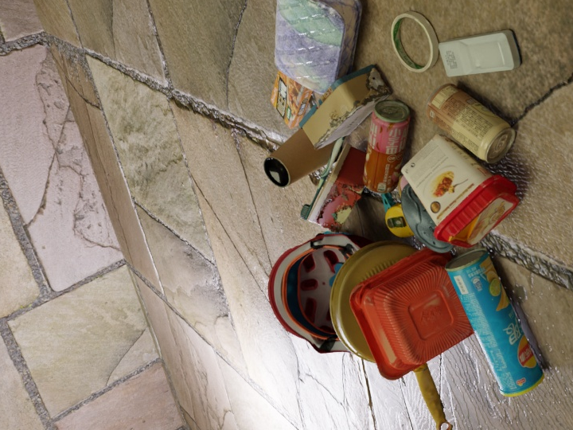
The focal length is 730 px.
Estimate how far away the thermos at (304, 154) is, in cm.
128.8
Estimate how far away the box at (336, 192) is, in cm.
125.9
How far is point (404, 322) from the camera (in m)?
1.083
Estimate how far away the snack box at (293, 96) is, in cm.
133.4
